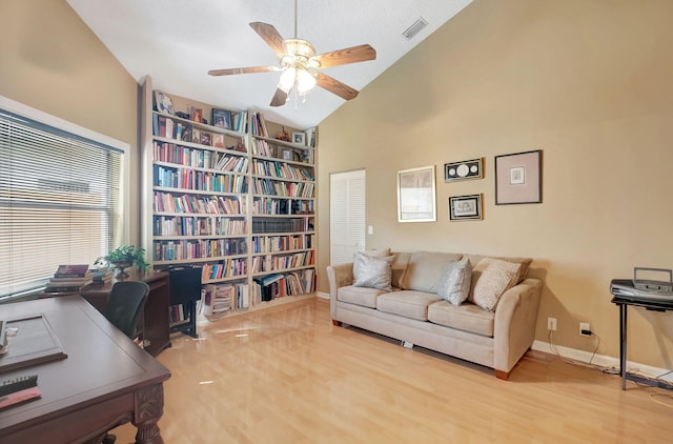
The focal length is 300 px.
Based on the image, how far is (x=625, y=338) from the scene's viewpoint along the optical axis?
2.19 m

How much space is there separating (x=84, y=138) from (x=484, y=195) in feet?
12.7

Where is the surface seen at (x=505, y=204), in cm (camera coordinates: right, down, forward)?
(174, -18, 305)

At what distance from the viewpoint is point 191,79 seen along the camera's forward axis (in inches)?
134

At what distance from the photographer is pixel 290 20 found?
286 cm

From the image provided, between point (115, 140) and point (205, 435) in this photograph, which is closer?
point (205, 435)

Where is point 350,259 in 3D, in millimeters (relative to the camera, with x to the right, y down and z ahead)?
(219, 576, 4551)

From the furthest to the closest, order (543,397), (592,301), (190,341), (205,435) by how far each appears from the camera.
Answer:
(190,341), (592,301), (543,397), (205,435)

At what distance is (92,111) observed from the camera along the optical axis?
258 centimetres

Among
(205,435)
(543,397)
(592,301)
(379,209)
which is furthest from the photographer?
(379,209)

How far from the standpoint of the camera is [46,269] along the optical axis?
7.47 feet

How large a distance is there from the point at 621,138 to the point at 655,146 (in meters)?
0.22

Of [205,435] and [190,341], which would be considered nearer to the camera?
[205,435]

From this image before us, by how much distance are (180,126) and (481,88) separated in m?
3.48

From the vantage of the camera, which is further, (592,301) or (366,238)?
(366,238)

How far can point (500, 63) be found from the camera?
3.06m

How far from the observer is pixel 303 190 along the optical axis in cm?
489

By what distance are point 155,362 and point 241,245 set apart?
314 centimetres

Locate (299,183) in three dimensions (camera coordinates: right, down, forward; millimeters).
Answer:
(-611, -628, 4828)

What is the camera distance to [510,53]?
3.00 metres

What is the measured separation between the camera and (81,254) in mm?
2611

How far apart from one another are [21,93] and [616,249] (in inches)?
181

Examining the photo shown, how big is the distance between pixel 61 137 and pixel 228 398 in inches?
95.3
